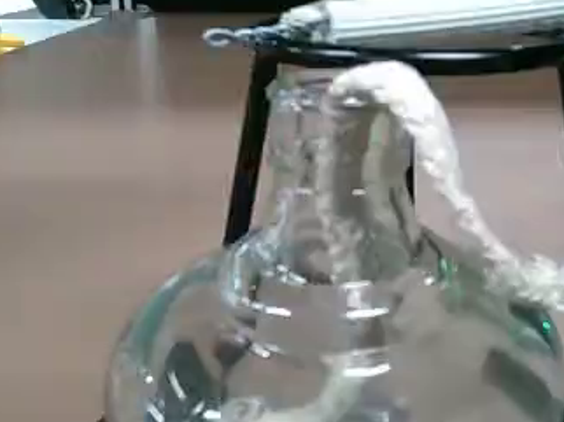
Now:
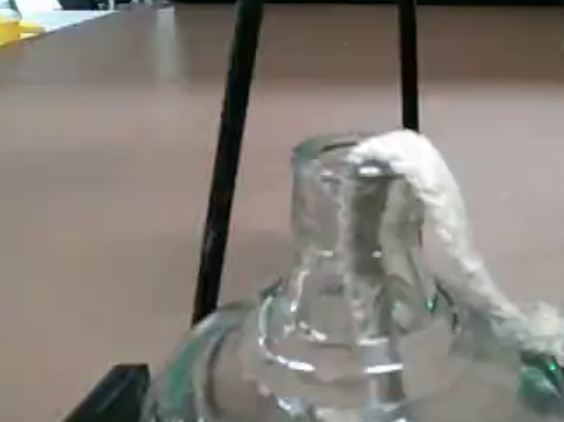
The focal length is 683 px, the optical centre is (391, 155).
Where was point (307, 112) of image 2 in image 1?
hidden
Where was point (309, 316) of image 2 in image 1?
moved
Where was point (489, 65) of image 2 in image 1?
[473, 85]
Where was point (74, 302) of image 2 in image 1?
[72, 354]
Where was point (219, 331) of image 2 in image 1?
moved
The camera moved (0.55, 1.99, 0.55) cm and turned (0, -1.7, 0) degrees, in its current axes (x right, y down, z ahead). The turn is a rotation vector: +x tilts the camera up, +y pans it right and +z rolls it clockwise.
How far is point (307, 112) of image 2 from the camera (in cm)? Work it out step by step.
Same point in image 1: hidden, so can't triangulate
Estimated depth ≈ 51.1 cm
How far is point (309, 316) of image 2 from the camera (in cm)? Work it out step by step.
Same point in image 1: it moved, so can't triangulate
Estimated depth ≈ 12.1 cm
